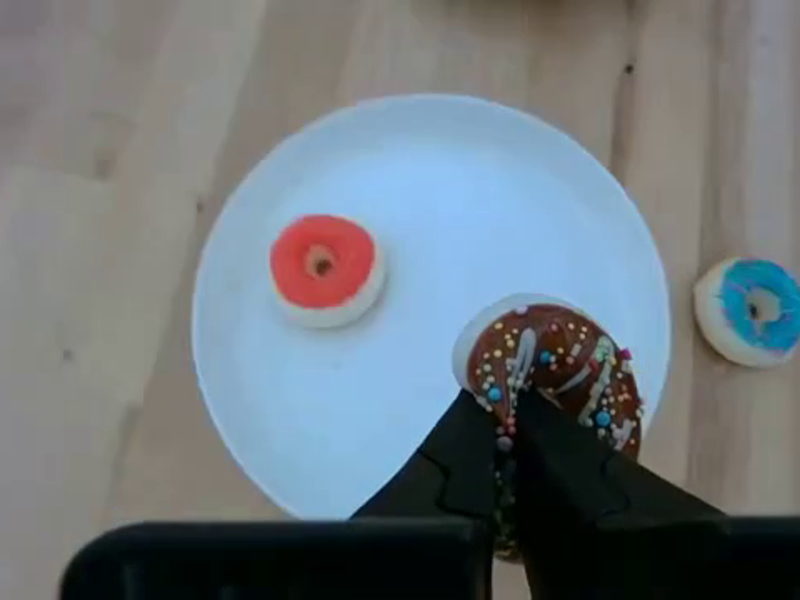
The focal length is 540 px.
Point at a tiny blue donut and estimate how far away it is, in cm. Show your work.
Position in the image: (754, 307)
Edges: (752, 259), (752, 365)
Span in the image = 365 - 259 = 106 px
True span ≈ 5.0 cm
Depth = focal length × true span / span in the image = 540 × 5.0 / 106 = 25.5 cm
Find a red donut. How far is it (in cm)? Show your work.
Position in the image: (327, 265)
Edges: (270, 270), (384, 270)
Span in the image = 384 - 270 = 114 px
True span ≈ 4.8 cm
Depth = focal length × true span / span in the image = 540 × 4.8 / 114 = 22.7 cm
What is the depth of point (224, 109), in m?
0.27
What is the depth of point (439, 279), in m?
0.25
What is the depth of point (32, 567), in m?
0.22
